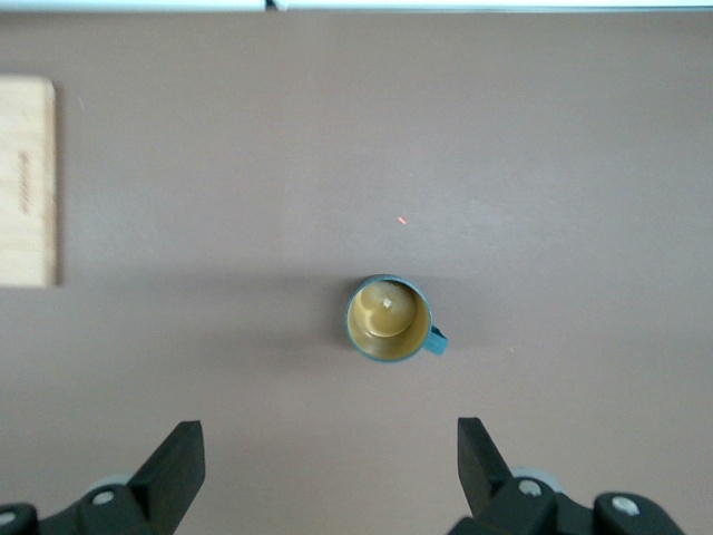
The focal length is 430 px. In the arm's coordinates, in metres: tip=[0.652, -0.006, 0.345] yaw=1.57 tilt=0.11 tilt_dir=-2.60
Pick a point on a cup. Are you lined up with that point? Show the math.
Cup: pixel (387, 319)
Where the gripper would land: (363, 315)
Offset right in the image ≈ 0.027 m
Offset up in the image ≈ -0.005 m
Image right, in the arm's axes = (cos(yaw), sin(yaw)) = (cos(1.57), sin(1.57)) = (0.001, 1.000)
Image up, in the arm's axes = (-sin(yaw), cos(yaw)) = (-1.000, 0.001)
Move = offset right × image right + offset up × image up = 0.027 × (0.001, 1.000) + (-0.005) × (-1.000, 0.001) = (0.005, 0.027) m
Goal = tip + move = (0.652, -0.006) + (0.005, 0.027) = (0.657, 0.021) m
Length of the move = √(0.005² + 0.027²) = 0.027 m
Lined up (within 0.02 m)? 0.027 ≥ 0.02, so no
